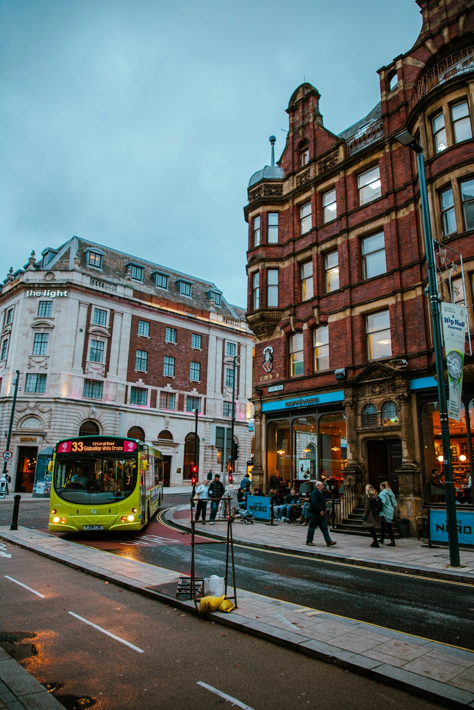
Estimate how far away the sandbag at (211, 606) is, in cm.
640.6
